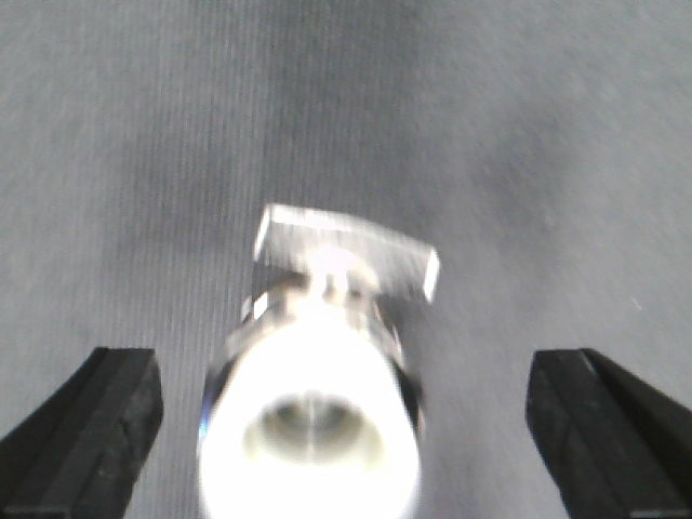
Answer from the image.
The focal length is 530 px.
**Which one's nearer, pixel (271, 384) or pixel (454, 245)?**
pixel (271, 384)

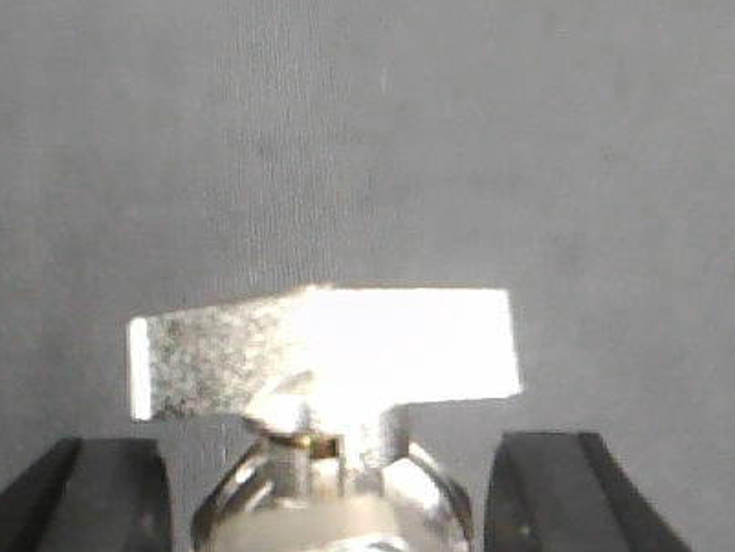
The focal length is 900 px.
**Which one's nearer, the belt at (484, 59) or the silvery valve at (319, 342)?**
silvery valve

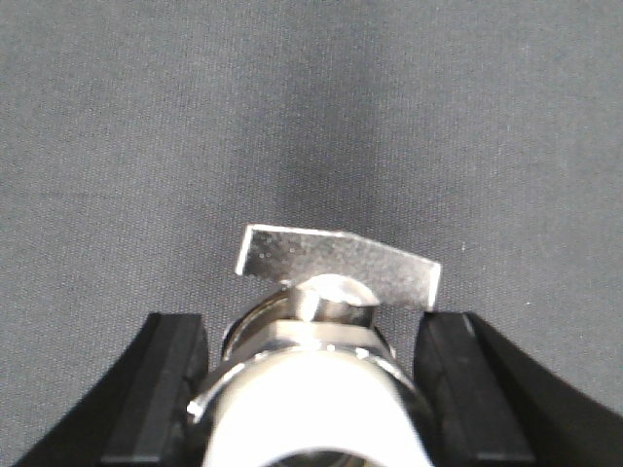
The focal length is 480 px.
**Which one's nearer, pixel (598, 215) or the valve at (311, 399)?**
valve at (311, 399)

